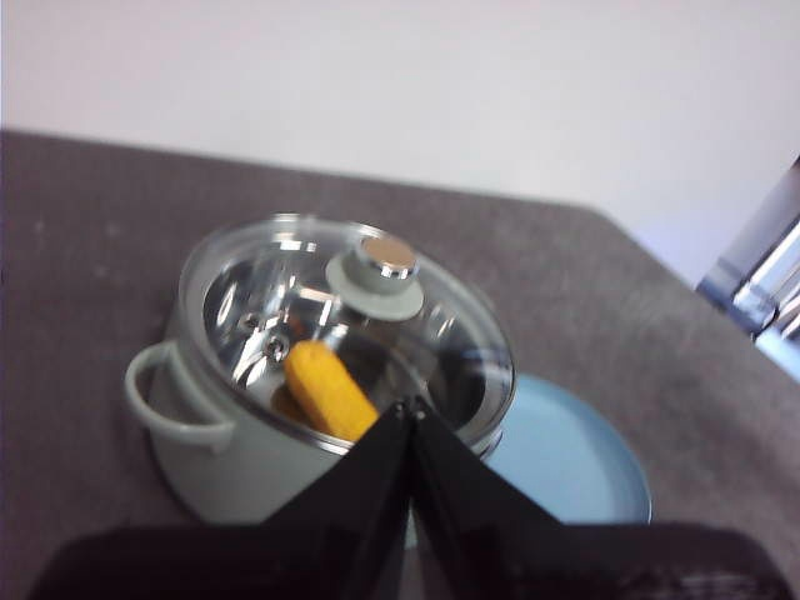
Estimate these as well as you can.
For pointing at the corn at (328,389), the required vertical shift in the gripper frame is down.
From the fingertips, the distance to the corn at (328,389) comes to 27.8cm.
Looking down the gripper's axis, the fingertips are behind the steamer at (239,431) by 15.0cm.
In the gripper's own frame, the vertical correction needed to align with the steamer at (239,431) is 10.3cm down.
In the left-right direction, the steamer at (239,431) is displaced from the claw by 9.2cm left.
